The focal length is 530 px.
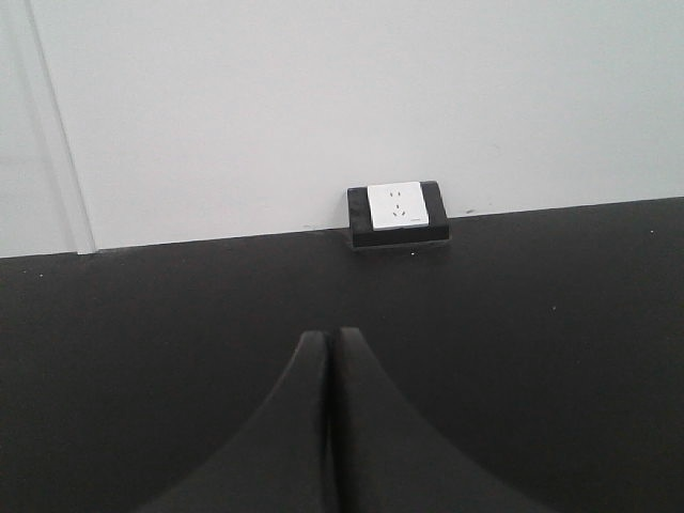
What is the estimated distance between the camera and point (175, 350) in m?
0.574

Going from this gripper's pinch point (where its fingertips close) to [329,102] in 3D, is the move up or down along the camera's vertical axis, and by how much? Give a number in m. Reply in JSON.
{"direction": "up", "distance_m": 0.228}

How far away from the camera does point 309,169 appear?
835 millimetres

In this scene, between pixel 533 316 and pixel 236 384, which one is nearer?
pixel 236 384

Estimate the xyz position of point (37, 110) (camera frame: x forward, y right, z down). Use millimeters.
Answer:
(773, -426, -179)

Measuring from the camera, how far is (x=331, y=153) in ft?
2.712

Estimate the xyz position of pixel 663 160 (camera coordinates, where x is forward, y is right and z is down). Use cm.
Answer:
(85.3, 53.9, -11.6)

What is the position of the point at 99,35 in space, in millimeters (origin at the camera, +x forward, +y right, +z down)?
(745, -323, -278)

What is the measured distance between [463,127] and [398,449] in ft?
2.613

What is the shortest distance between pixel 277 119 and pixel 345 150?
0.381 feet

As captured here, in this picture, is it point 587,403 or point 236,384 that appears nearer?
point 587,403

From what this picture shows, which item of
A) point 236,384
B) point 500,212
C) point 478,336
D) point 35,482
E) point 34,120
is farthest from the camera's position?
point 500,212

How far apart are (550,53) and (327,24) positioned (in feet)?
1.091

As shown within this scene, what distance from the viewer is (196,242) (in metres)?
0.861

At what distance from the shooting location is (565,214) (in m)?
0.843

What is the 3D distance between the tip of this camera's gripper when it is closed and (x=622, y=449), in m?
0.376

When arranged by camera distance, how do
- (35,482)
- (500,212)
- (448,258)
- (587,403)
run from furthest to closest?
(500,212), (448,258), (587,403), (35,482)

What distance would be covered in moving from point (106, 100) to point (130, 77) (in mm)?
52

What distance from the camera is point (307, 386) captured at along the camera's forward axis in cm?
8.9

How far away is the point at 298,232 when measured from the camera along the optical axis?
867 mm

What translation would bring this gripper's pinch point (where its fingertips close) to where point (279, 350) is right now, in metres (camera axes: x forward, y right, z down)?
(0.436, -0.053, 0.094)

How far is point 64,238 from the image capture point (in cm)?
85.5

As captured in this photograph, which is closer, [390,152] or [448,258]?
[448,258]

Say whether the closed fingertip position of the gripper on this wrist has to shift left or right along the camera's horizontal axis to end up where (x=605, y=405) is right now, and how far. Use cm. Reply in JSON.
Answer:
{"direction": "right", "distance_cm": 23.0}

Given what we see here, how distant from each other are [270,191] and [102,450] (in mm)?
485

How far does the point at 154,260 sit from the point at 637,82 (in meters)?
0.783

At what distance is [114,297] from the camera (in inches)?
27.61
